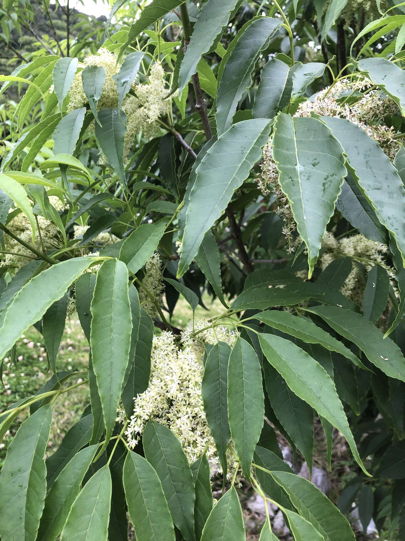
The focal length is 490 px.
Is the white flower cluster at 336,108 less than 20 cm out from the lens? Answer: No.
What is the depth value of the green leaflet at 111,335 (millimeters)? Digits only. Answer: 279
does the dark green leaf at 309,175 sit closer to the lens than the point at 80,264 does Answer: Yes.
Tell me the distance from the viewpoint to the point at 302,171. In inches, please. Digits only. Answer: 9.9
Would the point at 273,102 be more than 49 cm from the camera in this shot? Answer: No.
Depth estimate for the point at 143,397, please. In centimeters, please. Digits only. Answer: 34.2
